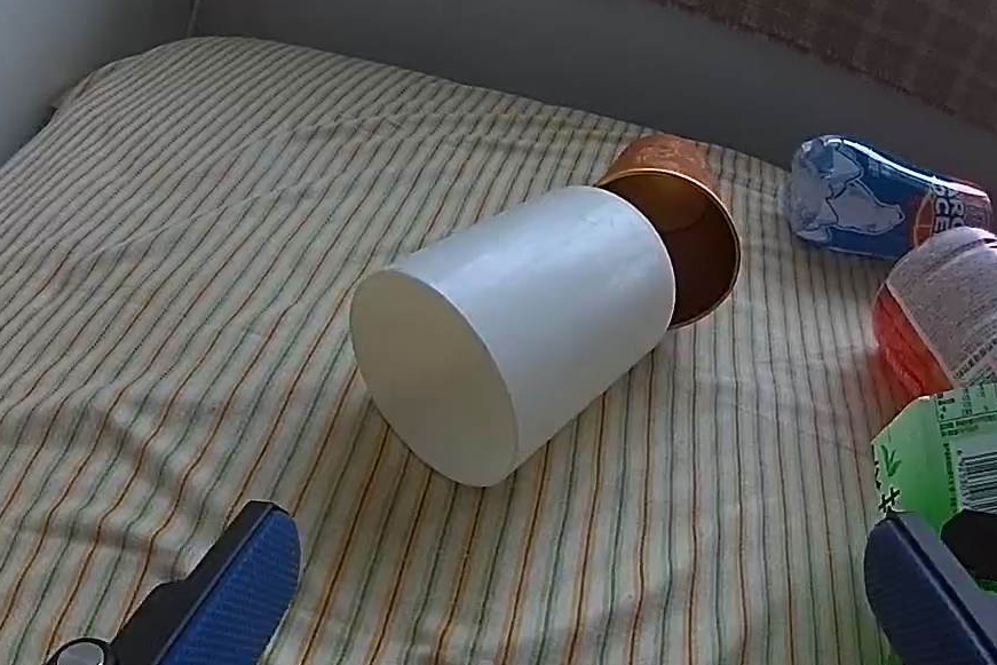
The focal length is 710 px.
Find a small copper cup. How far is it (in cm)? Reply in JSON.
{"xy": [658, 173], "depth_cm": 26.2}
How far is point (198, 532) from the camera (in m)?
0.179
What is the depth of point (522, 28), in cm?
50.5
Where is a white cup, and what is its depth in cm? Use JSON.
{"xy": [492, 333], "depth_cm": 18.2}
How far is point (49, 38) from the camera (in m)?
0.336
